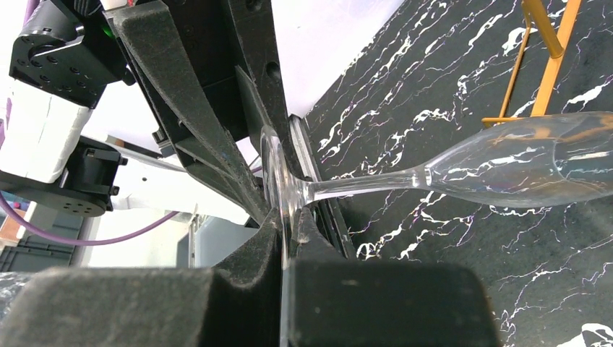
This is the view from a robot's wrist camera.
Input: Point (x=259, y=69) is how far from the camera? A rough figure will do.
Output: 6 in.
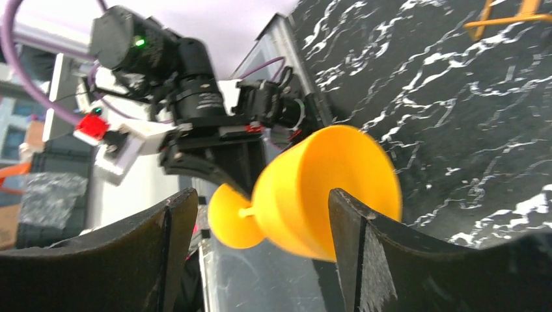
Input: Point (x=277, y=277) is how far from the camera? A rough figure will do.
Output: 23 in.
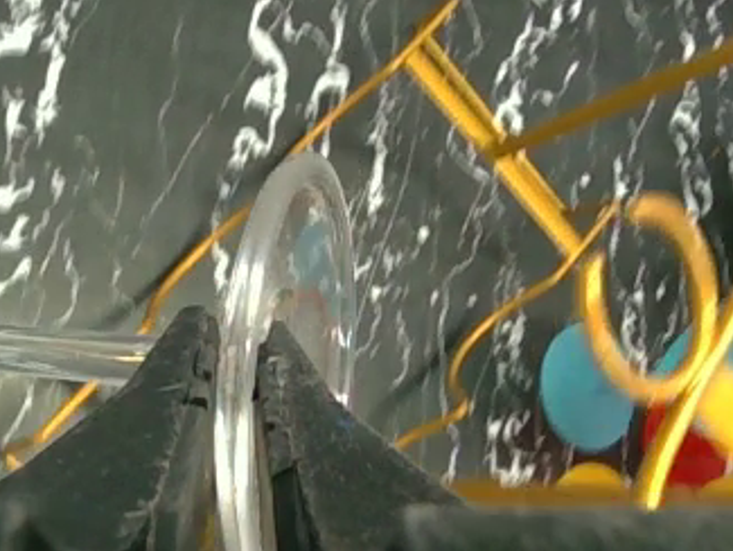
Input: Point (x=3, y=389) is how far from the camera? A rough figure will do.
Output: 17 in.
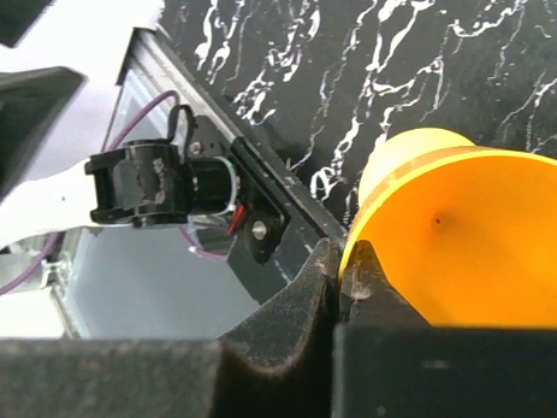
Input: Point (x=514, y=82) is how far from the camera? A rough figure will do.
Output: 13 in.
